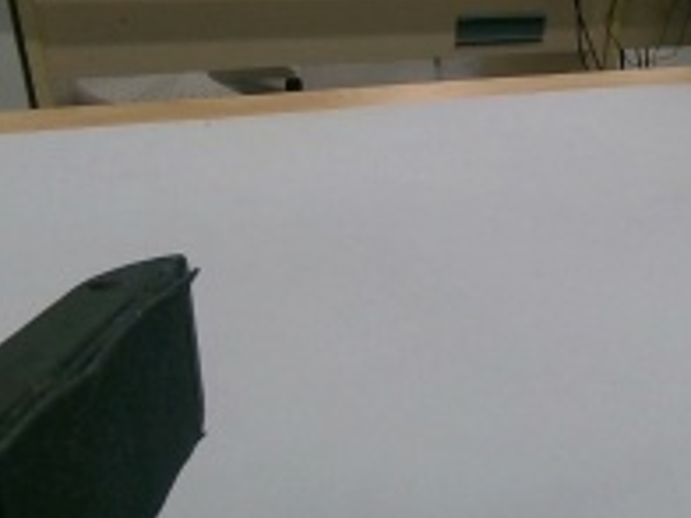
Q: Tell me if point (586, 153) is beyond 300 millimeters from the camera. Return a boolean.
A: True
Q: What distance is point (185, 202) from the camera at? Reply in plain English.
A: I'd say 354 millimeters.
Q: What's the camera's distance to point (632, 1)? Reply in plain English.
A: It's about 1642 millimeters away.
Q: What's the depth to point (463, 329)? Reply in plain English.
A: I'd estimate 268 millimeters.
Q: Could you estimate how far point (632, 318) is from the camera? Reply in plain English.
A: Depth: 271 millimeters.
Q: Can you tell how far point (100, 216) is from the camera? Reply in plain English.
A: 342 millimeters or so.
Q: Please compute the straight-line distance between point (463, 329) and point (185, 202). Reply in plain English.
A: I'd say 149 millimeters.
